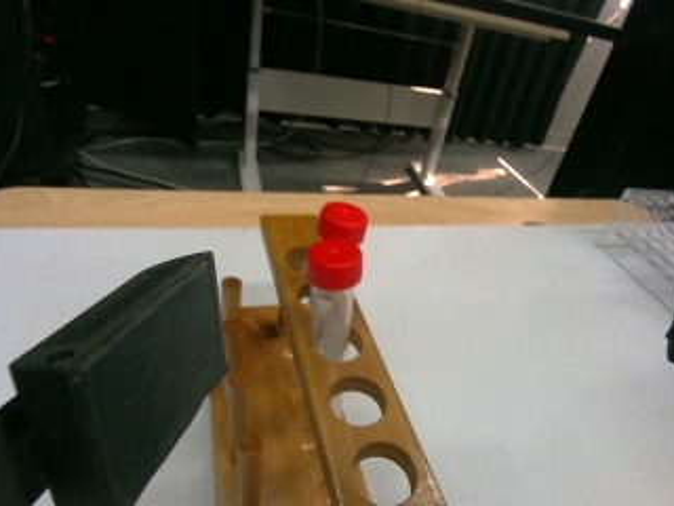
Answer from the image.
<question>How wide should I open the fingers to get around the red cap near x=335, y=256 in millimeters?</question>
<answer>19 millimeters</answer>
